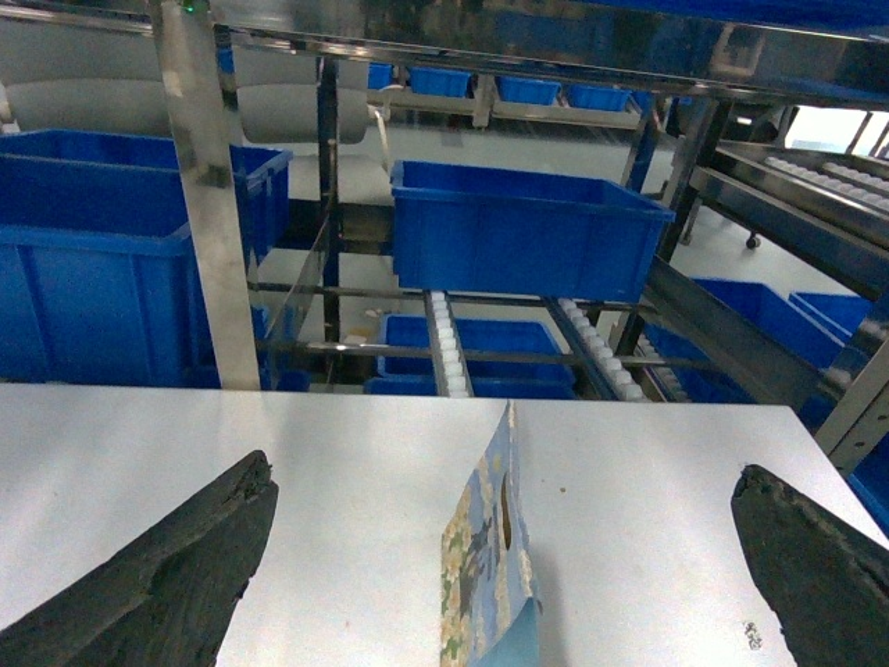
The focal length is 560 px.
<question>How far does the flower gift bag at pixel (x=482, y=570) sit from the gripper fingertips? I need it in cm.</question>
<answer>25</answer>
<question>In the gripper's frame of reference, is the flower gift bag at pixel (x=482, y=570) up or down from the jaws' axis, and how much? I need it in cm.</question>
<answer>down by 21</answer>
